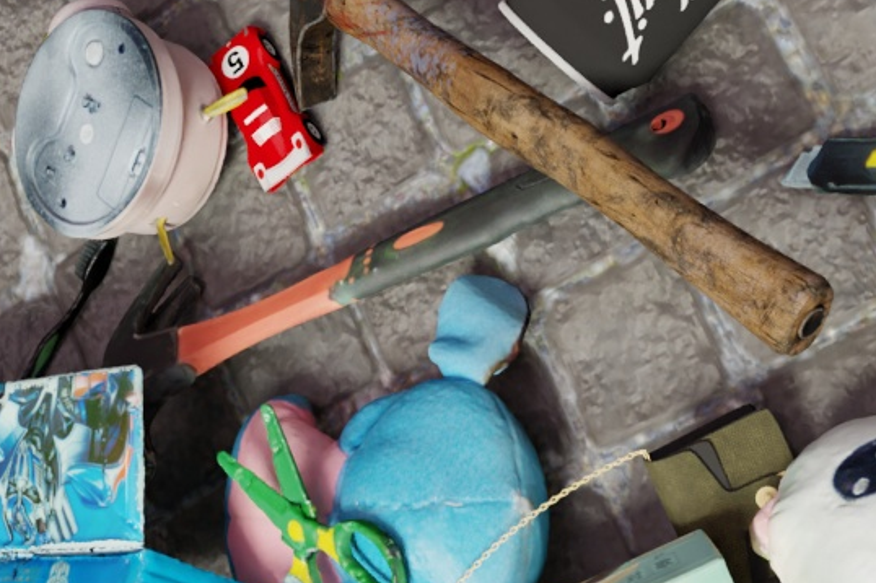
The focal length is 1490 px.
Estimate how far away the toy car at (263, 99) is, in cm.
79.2
